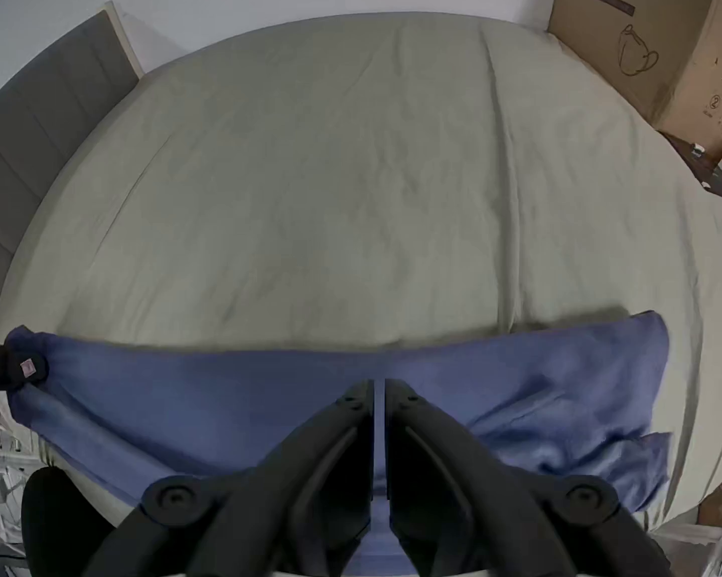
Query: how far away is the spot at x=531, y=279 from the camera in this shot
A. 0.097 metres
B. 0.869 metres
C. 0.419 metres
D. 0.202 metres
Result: D.
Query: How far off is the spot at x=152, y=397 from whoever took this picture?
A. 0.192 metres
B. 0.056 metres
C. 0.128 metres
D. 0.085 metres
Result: A.
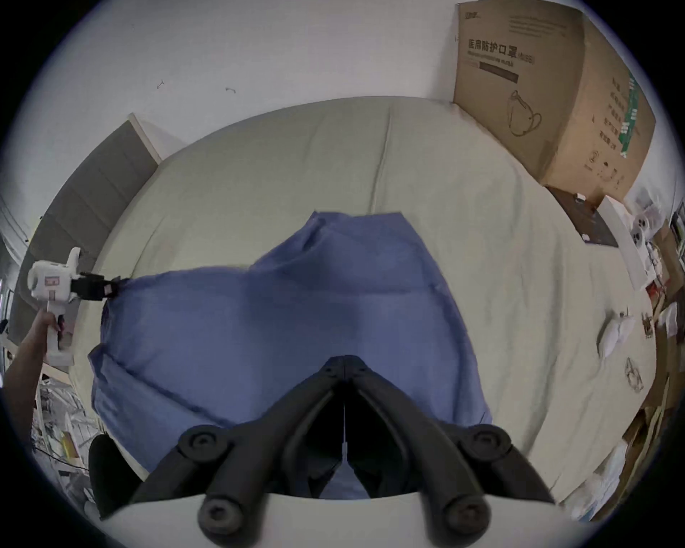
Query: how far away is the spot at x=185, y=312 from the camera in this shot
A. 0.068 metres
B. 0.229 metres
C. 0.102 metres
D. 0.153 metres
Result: B.
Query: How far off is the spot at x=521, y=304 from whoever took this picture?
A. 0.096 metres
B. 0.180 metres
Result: B.
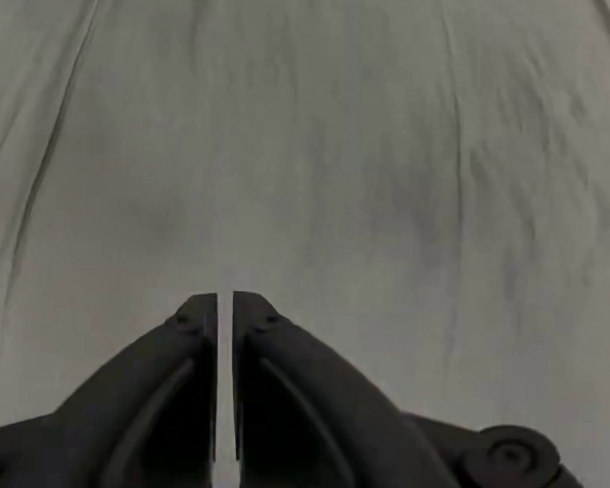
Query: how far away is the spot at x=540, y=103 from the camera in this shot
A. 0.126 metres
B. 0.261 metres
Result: B.
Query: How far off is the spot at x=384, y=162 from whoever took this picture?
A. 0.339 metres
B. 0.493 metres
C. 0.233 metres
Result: C.
